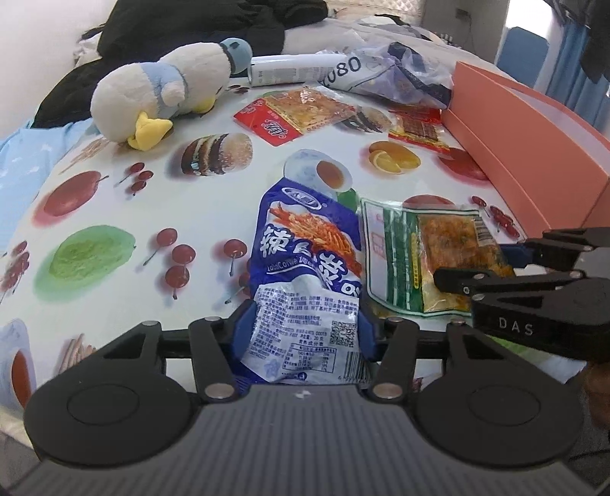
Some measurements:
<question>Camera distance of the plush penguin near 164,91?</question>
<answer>Depth: 27.2 cm.</answer>
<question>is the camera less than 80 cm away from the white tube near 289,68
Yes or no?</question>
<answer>yes</answer>
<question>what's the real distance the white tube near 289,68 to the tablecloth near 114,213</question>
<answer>Approximately 39.4 cm.</answer>
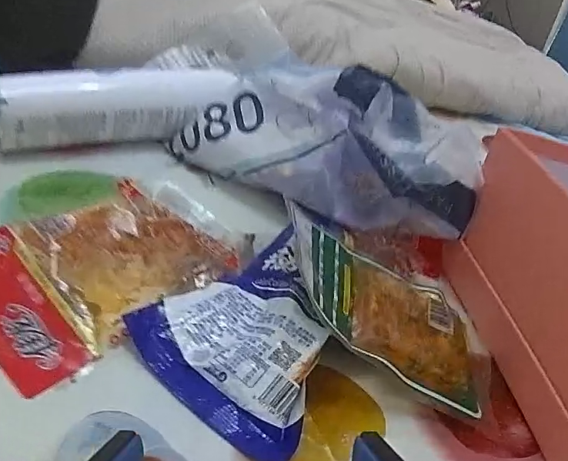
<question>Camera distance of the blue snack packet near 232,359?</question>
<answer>Depth: 27.7 cm.</answer>
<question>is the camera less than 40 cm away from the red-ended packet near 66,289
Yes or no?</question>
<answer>yes</answer>
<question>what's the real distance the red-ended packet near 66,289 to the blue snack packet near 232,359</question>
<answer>Approximately 9.4 cm.</answer>
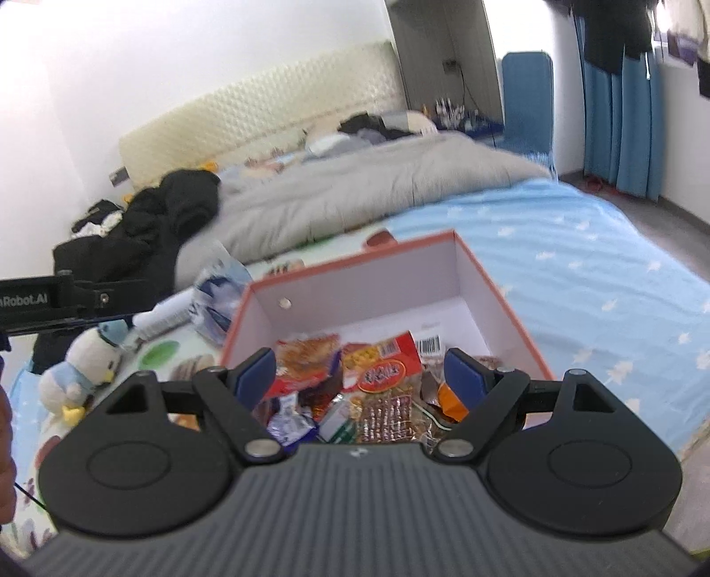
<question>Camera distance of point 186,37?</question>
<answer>Depth: 138.9 cm.</answer>
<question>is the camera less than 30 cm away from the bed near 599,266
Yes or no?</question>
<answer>no</answer>
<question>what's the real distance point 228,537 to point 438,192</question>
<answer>Approximately 77.9 cm.</answer>
